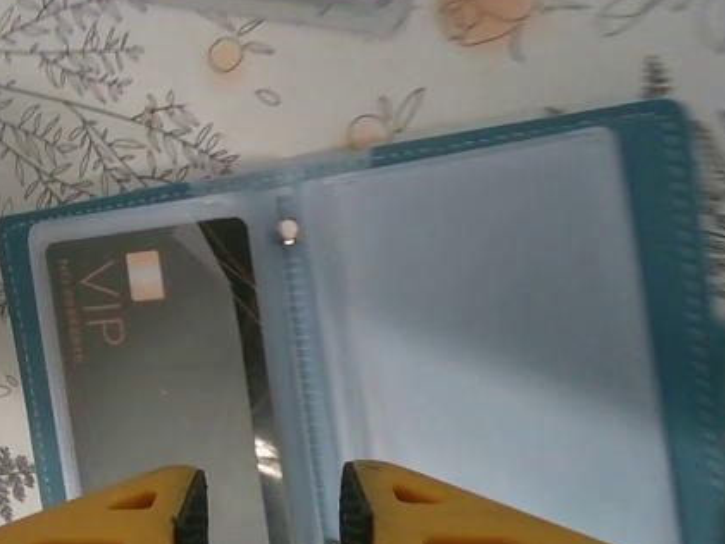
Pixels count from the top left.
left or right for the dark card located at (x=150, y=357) Left.
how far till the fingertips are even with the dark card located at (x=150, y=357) Roughly 2.4 inches.
